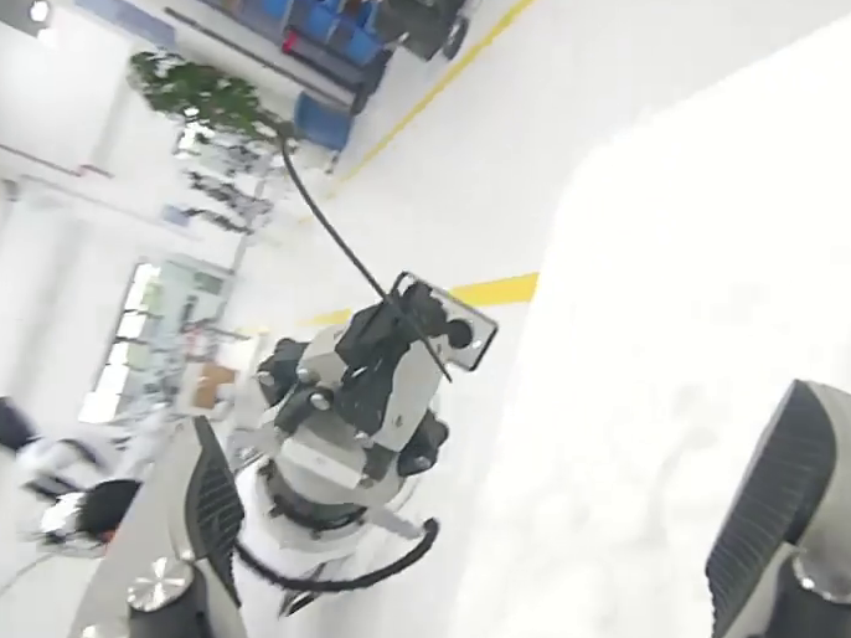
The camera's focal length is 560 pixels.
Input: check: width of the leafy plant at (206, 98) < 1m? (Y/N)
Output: Y
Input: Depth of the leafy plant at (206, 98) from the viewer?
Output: It's roughly 514.7cm from the lens.
